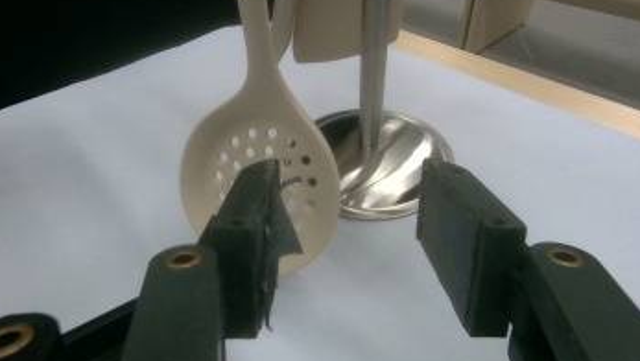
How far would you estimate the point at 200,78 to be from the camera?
465 millimetres

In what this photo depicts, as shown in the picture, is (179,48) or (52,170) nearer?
(52,170)

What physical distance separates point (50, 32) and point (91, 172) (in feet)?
0.932

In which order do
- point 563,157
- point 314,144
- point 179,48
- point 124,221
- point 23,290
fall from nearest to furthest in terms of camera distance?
point 314,144 → point 23,290 → point 124,221 → point 563,157 → point 179,48

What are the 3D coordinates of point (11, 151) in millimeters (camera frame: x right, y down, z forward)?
(-297, -28, 378)

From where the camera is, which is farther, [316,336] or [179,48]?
[179,48]

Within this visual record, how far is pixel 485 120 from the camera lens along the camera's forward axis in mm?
385

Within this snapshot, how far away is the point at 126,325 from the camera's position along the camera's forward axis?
0.066 meters

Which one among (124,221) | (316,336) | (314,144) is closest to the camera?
(314,144)

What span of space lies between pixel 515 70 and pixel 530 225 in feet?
0.865

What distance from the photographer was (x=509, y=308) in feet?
0.245

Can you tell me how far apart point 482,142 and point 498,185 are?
5.4 cm

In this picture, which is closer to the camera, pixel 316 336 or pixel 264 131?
pixel 264 131

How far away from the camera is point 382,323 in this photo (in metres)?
0.246

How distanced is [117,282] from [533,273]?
0.899 feet

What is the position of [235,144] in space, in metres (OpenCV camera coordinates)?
(-0.046, -0.020, 0.215)

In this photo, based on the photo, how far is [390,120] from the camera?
1.231 feet

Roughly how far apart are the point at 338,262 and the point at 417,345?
0.073 m

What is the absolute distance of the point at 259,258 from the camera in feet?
0.250

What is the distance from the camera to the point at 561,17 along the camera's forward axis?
1943 millimetres

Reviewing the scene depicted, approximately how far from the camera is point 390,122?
14.72 inches

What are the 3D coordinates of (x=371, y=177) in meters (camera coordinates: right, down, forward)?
(0.042, -0.003, 0.328)

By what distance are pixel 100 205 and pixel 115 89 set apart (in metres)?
0.189
